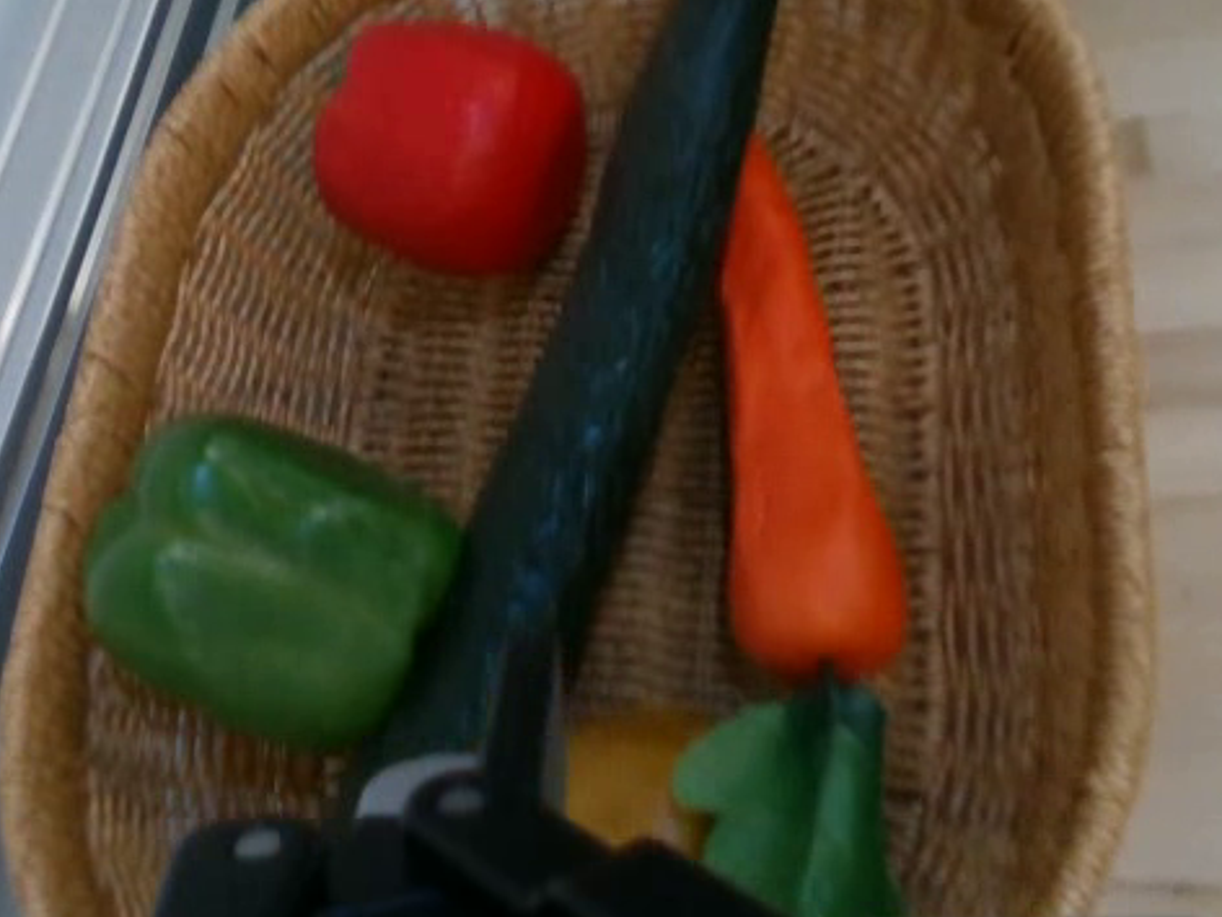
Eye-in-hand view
[request] More than 30 millimetres wide: is that true of the green bell pepper near (265,576)?
(A) Yes
(B) No
[reply] (A) Yes
[request] How broad is the red round fruit near (451,143)?
(A) 39 millimetres
(B) 149 millimetres
(C) 76 millimetres
[reply] (C) 76 millimetres
[request] camera to the green bell pepper near (265,576) distance pls
(A) 363 millimetres
(B) 932 millimetres
(C) 1495 millimetres
(D) 582 millimetres
[reply] (A) 363 millimetres
[request] From the camera, how far is the orange carrot near (801,470)?
(A) 3546 millimetres
(B) 383 millimetres
(C) 804 millimetres
(D) 1689 millimetres
[reply] (B) 383 millimetres
[request] Between the basket near (1099,327) and the red round fruit near (451,143), which is at greater depth?
(A) the basket
(B) the red round fruit
[reply] (B) the red round fruit
[request] what is distance of the dark cucumber near (622,314) to the camera
(A) 395 millimetres
(B) 869 millimetres
(C) 82 millimetres
(D) 180 millimetres
[reply] (A) 395 millimetres
